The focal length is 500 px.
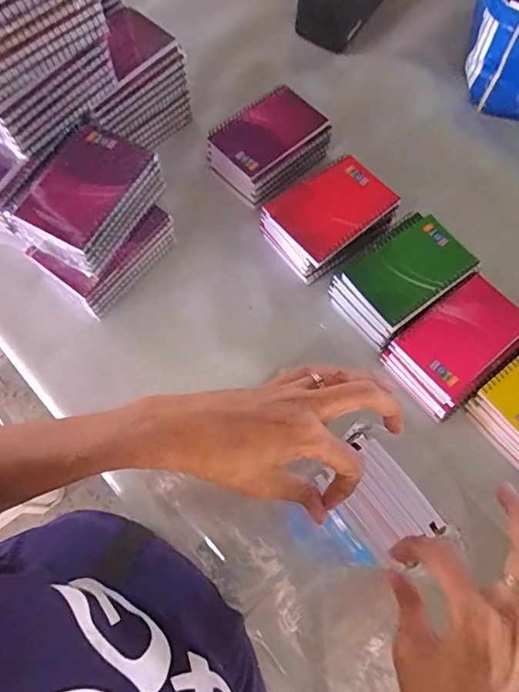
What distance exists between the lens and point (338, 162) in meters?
0.578

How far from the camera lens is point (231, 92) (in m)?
0.657

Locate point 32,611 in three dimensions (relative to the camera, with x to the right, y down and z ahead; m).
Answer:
(-0.112, 0.131, 0.249)

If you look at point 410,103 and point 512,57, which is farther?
point 410,103

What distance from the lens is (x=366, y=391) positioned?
0.317 meters

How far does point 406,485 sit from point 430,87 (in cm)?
54.3

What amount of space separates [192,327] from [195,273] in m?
0.065

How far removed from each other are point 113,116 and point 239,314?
251 mm

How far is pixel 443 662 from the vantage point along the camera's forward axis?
277 millimetres

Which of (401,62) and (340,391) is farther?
(401,62)

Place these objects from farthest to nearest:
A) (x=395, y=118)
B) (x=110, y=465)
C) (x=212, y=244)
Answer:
(x=395, y=118)
(x=212, y=244)
(x=110, y=465)

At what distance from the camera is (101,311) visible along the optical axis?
0.546 metres

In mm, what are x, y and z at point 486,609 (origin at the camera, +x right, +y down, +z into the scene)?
(126, 147, 281)

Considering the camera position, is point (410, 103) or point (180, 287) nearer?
point (180, 287)

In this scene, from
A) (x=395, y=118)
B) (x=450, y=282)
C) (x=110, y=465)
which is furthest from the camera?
(x=395, y=118)

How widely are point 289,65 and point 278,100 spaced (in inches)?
4.33

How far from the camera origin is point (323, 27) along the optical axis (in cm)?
64.0

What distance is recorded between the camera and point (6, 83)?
1.401ft

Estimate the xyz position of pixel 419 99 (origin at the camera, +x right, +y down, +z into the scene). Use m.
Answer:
(0.210, -0.324, 0.662)

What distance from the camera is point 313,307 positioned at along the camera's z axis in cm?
57.3

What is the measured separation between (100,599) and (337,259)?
0.414 meters

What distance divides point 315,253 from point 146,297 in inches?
7.62

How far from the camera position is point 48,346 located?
0.555 metres
